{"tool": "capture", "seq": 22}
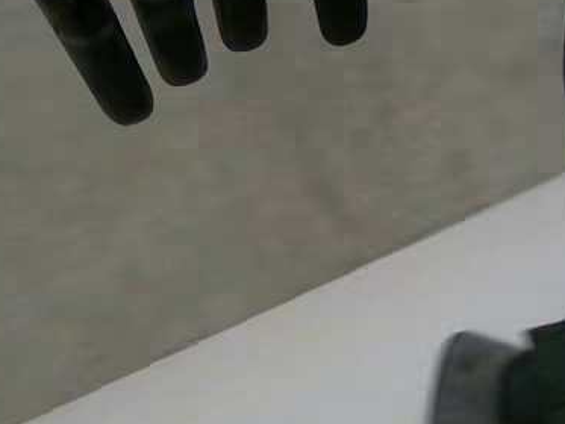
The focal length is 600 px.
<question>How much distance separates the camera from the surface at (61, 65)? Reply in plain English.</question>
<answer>I'd say 62.1 cm.</answer>
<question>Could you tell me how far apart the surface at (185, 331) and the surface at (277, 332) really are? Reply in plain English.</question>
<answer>About 11.2 cm apart.</answer>
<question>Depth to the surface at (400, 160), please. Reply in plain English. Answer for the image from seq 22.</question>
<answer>It's 71.6 cm away.</answer>
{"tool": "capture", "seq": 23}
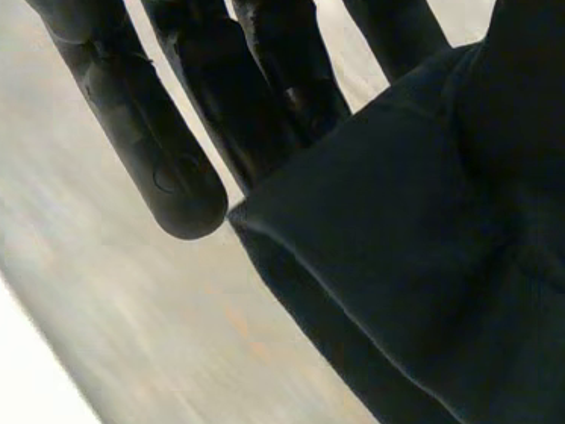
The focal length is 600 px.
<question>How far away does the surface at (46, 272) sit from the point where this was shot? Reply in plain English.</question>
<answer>Somewhere near 88.3 cm.</answer>
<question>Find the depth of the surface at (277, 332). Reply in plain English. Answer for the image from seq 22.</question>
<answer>The camera is 64.3 cm from the surface at (277, 332).</answer>
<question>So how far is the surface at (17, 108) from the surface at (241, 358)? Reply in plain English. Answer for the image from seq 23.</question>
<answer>They're about 51.6 cm apart.</answer>
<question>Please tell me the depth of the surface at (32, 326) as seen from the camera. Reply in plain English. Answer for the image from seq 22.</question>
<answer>Somewhere near 65.1 cm.</answer>
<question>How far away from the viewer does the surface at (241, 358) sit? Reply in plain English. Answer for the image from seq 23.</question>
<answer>79.4 cm or so.</answer>
